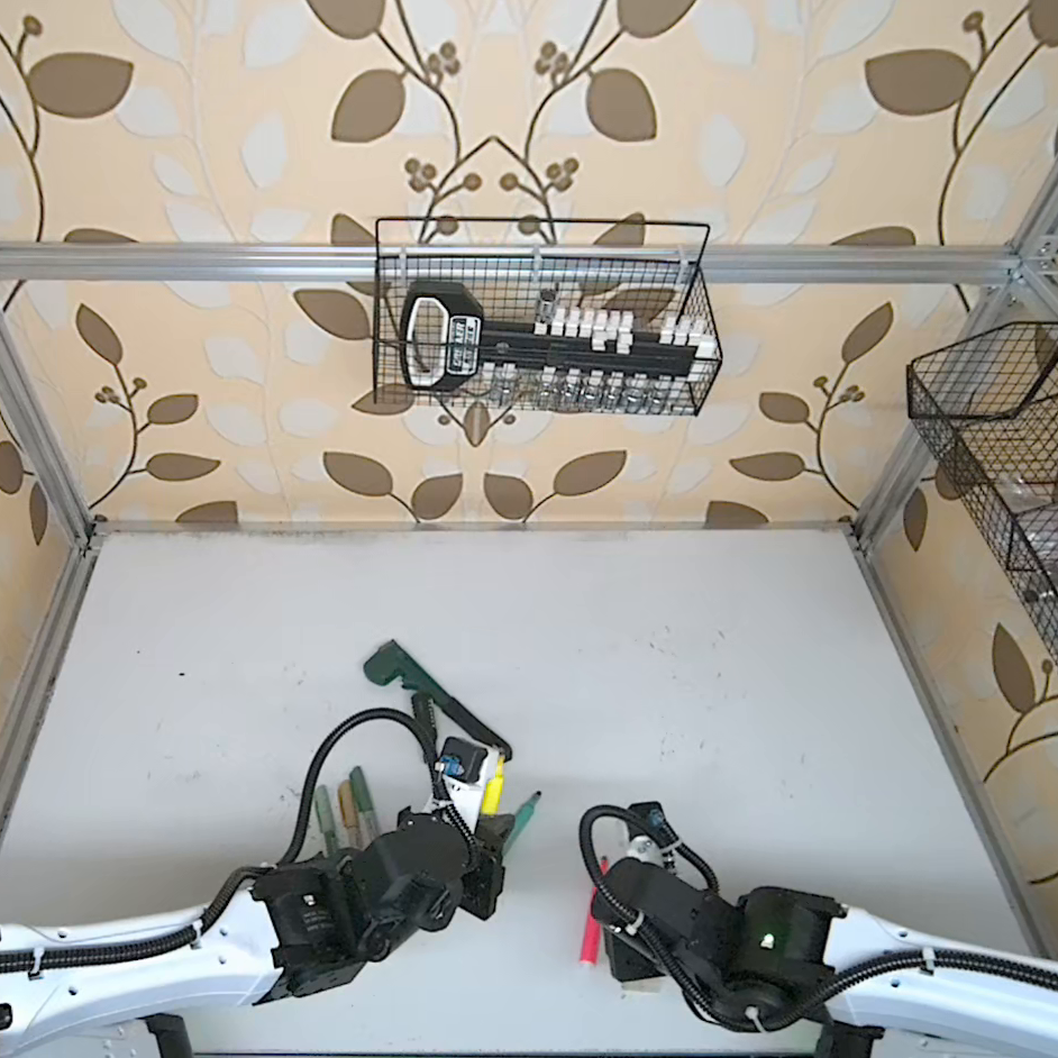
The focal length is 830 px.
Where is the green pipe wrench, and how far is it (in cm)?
(391, 664), 105.5 cm
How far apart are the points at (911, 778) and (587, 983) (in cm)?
46.1
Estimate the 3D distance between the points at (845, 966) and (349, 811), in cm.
53.8
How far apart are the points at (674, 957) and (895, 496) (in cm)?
86.3
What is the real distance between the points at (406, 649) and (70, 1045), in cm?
60.9
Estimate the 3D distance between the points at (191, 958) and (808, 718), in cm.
82.7
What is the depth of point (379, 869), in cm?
57.3
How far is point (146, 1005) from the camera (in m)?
0.498
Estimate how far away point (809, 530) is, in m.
1.224
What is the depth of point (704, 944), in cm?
60.5
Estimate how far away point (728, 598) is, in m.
1.145
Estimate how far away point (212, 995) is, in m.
0.529
